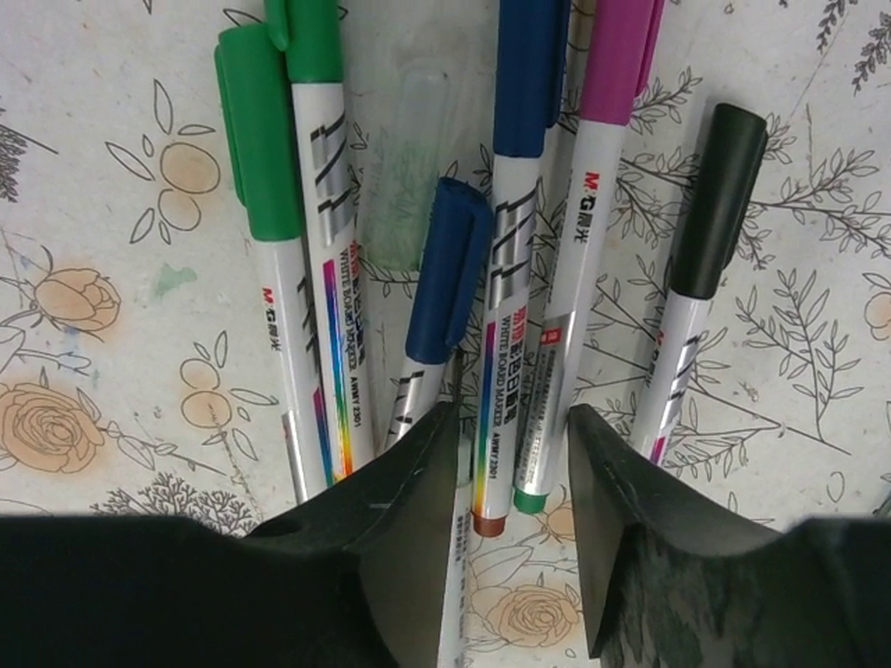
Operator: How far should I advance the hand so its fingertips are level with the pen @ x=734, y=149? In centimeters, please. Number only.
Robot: 3.0
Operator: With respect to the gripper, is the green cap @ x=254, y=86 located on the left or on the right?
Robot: left
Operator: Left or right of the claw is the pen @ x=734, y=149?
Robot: right
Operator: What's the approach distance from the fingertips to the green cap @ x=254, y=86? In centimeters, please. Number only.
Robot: 3.1
